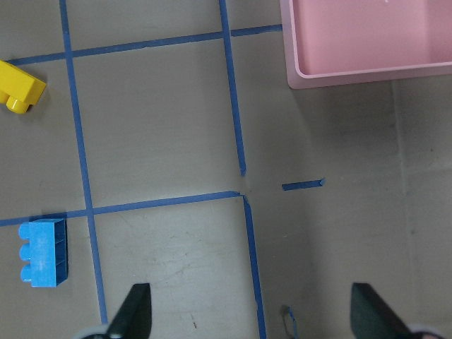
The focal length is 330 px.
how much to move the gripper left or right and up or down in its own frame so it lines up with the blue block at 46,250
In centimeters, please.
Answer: 27.7 cm to the left, then 9.2 cm down
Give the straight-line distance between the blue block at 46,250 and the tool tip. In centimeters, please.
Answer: approximately 42.0 cm
